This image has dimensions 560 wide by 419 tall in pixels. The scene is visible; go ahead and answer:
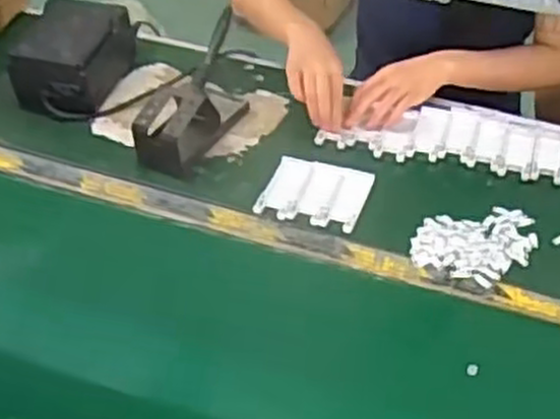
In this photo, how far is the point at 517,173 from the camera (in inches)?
38.73

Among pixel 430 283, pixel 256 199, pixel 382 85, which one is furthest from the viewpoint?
pixel 382 85

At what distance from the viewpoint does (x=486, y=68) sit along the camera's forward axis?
1.084 metres

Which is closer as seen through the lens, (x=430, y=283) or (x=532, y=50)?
(x=430, y=283)

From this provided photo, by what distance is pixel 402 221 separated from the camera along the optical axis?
929 millimetres

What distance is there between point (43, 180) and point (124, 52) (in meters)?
0.232

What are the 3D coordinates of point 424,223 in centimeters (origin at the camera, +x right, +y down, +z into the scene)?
(16.5, 1.6, 92.2)

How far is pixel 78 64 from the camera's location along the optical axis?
1045 mm

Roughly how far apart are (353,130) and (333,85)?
65mm

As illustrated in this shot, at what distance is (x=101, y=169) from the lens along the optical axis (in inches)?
41.39

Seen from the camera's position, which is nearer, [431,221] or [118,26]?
[431,221]

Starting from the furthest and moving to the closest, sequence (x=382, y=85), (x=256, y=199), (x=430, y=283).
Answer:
(x=382, y=85)
(x=256, y=199)
(x=430, y=283)

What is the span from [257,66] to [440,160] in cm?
32.0

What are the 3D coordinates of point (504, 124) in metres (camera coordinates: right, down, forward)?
(0.296, -0.112, 1.063)

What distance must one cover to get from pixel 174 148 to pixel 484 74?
1.395 feet

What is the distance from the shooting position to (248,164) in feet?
3.314

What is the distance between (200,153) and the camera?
3.331 ft

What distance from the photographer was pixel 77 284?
4.495ft

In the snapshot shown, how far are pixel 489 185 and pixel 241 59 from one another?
40.9 centimetres

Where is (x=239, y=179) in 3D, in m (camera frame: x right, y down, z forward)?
(-0.048, -0.036, 0.989)

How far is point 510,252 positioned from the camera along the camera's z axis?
88.8cm

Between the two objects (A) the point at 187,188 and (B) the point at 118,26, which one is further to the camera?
(B) the point at 118,26

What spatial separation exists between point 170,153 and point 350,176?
0.217 metres
